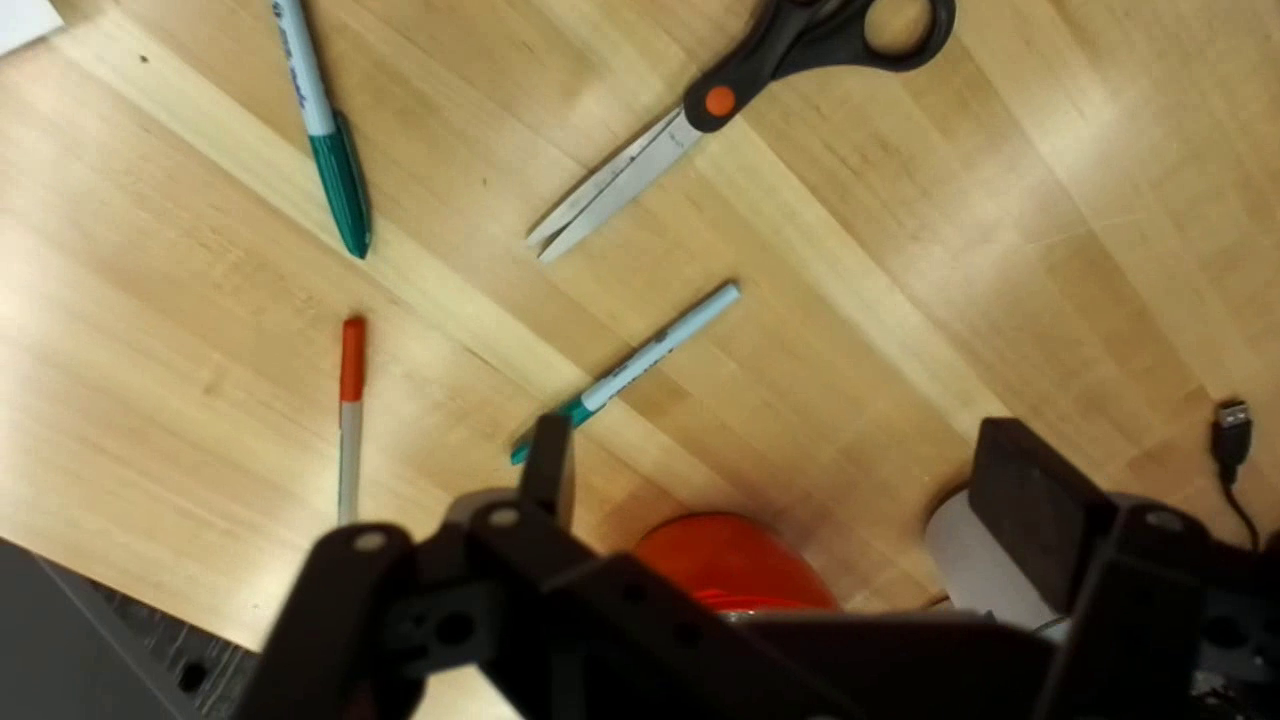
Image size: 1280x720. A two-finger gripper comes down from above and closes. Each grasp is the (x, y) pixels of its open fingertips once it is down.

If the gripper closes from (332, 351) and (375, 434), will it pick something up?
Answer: No

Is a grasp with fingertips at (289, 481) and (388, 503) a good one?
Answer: No

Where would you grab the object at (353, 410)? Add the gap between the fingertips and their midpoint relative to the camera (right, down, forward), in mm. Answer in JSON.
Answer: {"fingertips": [[321, 402], [386, 412]], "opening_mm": 30, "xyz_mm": [-137, 22, 351]}

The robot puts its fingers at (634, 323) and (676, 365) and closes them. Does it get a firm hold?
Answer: Yes

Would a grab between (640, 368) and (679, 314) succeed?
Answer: No

